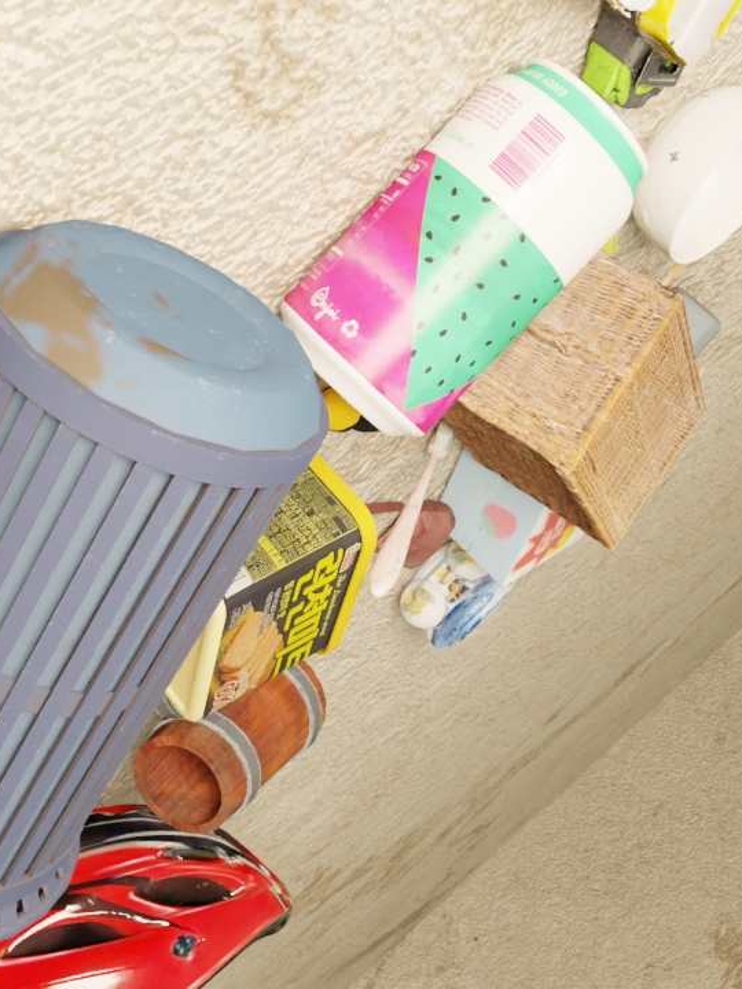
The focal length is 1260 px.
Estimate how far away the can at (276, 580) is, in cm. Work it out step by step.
Opposite edges: (325, 460), (169, 717)
Real size ≈ 16.4 cm
Size in pixels = √((325 - 169)² + (717 - 460)²) = 301 px
Depth = focal length × real size / size in pixels = 1260 × 16.4 / 301 = 68.7 cm
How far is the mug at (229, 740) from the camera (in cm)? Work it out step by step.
Opposite edges: (135, 784), (325, 701)
Real size ≈ 12.7 cm
Size in pixels = √((325 - 135)² + (784 - 701)²) = 207 px
Depth = focal length × real size / size in pixels = 1260 × 12.7 / 207 = 77.3 cm
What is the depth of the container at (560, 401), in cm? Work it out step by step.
Opposite edges: (666, 285), (527, 494)
Real size ≈ 14.6 cm
Size in pixels = √((666 - 527)² + (494 - 285)²) = 251 px
Depth = focal length × real size / size in pixels = 1260 × 14.6 / 251 = 73.3 cm
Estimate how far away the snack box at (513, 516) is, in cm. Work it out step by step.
Opposite edges: (458, 458), (576, 539)
Real size ≈ 10.2 cm
Size in pixels = √((576 - 458)² + (539 - 458)²) = 143 px
Depth = focal length × real size / size in pixels = 1260 × 10.2 / 143 = 89.9 cm
